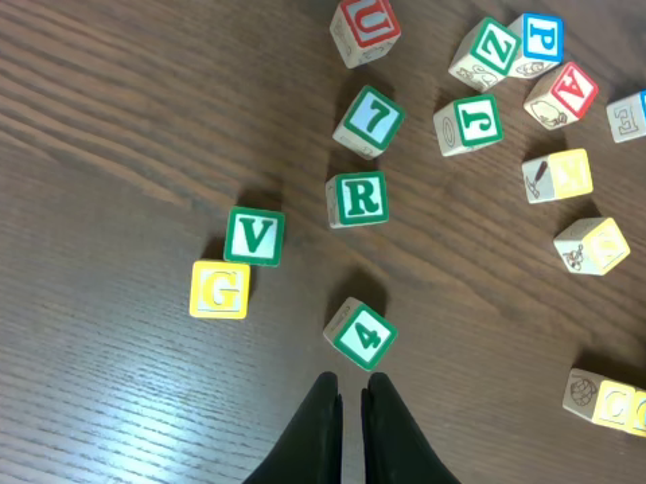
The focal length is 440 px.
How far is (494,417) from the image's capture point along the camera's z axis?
302 mm

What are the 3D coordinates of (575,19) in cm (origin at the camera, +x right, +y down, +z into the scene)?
(19.0, -16.8, 31.6)

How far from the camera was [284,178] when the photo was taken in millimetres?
278

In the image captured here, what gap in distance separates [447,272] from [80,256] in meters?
0.228

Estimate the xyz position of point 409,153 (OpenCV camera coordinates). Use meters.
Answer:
(0.059, -0.060, 0.293)

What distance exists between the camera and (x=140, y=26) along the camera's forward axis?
0.867 ft

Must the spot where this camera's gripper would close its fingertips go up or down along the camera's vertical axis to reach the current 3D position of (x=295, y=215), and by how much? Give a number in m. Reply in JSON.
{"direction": "up", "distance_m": 0.050}

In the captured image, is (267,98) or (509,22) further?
(509,22)

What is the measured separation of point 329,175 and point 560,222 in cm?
17.7

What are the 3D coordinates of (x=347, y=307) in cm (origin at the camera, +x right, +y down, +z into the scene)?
(1.6, 4.0, 27.0)

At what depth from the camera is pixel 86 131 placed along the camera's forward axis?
0.849 ft

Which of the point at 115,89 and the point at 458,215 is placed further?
the point at 458,215

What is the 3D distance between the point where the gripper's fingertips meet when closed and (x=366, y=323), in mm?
162

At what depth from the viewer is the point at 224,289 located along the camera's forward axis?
241 millimetres

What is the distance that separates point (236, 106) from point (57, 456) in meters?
0.228

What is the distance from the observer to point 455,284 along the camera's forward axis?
298 mm

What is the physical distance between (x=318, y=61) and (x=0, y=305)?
0.769ft

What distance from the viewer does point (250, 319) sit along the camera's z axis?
0.274 m

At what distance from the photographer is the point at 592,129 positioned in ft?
1.044

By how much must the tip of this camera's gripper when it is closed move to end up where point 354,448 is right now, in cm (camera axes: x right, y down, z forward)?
(1.6, 10.2, 19.0)

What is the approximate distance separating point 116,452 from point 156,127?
19.3 cm

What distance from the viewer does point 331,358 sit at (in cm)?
28.3

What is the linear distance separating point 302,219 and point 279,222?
3.5 centimetres

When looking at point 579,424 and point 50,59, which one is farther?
point 579,424

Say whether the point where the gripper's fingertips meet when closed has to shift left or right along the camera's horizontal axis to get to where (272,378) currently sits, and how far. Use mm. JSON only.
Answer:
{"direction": "left", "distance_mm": 36}
